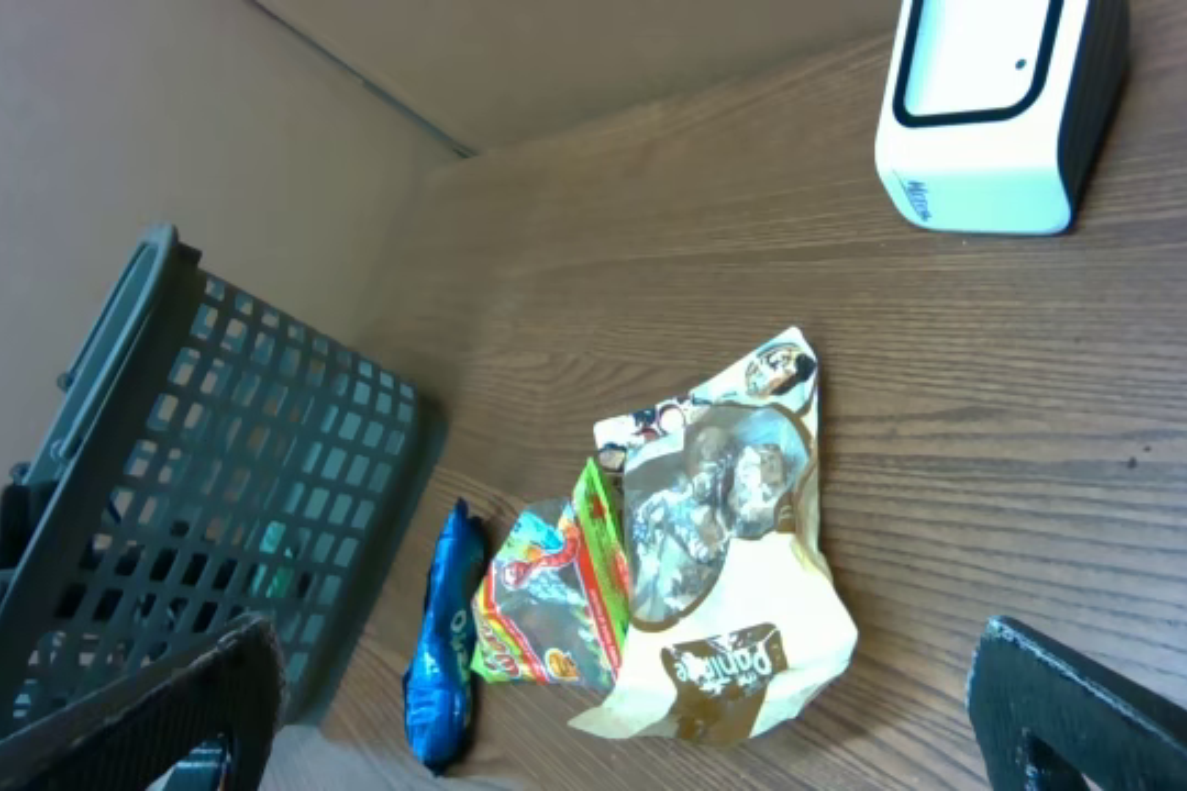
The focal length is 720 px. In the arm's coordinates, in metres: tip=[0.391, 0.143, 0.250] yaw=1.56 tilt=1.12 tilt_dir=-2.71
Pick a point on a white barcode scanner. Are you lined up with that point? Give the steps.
White barcode scanner: at (1007, 64)
Spot straight below the gripper: (1090, 749)
Gap right in the picture: about 0.060 m (measured parallel to the ground, though from here the point appears left of the landing spot)
Gap up in the picture: about 0.267 m
Picture right, in the arm's axes = (cos(yaw), sin(yaw)) = (cos(1.56), sin(1.56)) = (0.011, 1.000)
Picture up, in the arm's axes = (-sin(yaw), cos(yaw)) = (-1.000, 0.011)
Move = gap right * picture right + gap up * picture up = 0.060 * (0.011, 1.000) + 0.267 * (-1.000, 0.011) = (-0.266, 0.063) m
New position = tip + move = (0.391, 0.143) + (-0.266, 0.063) = (0.125, 0.206) m
Distance to move = sqrt((-0.266)^2 + 0.063^2) = 0.273 m
Lined up (within 0.02 m)? 0.273 >= 0.02, so no
